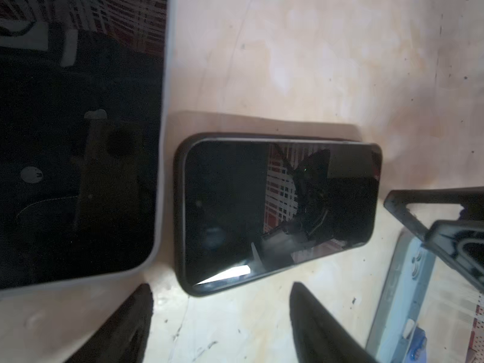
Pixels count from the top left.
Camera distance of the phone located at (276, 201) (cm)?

about 11.3 centimetres

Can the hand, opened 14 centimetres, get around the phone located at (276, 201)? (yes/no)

yes

